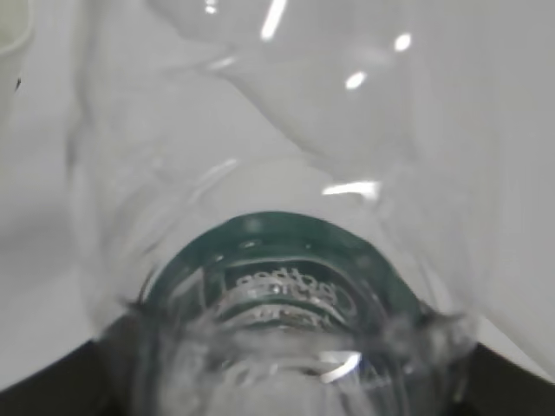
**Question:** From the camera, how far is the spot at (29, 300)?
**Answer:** about 32.0 cm

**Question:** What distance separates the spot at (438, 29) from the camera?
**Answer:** about 41.1 cm

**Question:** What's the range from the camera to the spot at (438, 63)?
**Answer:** about 42.4 cm

